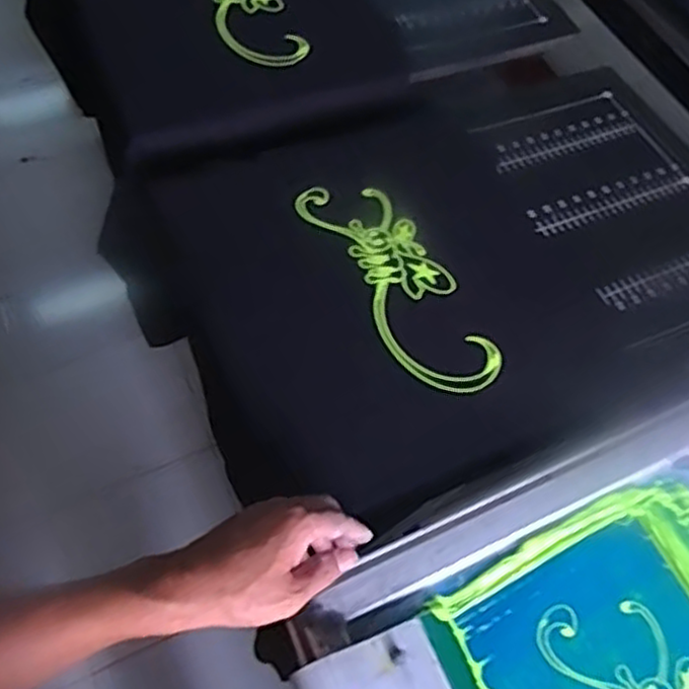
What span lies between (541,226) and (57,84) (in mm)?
1828

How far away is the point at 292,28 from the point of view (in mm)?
873

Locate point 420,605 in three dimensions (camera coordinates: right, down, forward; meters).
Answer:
(0.060, 0.194, 0.559)

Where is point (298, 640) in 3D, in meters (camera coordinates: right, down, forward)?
(-0.030, 0.209, 0.541)

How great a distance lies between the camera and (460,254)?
2.383 ft

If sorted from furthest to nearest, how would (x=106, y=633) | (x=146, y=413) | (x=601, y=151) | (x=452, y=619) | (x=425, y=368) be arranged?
(x=146, y=413) → (x=601, y=151) → (x=425, y=368) → (x=452, y=619) → (x=106, y=633)

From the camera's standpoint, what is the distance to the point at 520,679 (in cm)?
53.7

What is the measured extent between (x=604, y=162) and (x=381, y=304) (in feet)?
1.072

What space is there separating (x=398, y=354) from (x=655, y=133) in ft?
1.466

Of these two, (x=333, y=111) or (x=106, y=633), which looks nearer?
(x=106, y=633)

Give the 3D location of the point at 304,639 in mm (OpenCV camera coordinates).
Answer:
(-25, 205, 533)

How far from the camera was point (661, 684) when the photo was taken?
0.534m

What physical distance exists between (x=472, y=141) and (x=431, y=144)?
0.162 feet

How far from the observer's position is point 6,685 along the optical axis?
434 mm

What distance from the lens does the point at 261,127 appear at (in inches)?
31.60

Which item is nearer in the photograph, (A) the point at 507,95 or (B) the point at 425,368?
(B) the point at 425,368

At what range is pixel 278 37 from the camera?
87.3 cm

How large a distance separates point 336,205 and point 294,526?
37.4cm

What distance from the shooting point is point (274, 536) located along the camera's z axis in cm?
47.8

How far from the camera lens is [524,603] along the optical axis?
1.846ft

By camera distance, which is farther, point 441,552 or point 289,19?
point 289,19

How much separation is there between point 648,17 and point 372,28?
0.392 m

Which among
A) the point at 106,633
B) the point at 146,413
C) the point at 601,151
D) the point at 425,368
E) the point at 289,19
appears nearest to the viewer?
the point at 106,633
